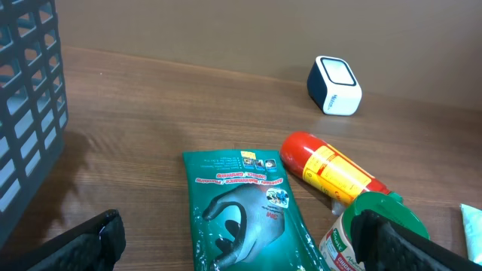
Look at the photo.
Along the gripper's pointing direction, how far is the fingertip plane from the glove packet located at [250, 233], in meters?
0.109 meters from the fingertips.
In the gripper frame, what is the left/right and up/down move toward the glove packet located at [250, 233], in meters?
It's 0.009 meters to the right and 0.126 meters down in the gripper's frame.
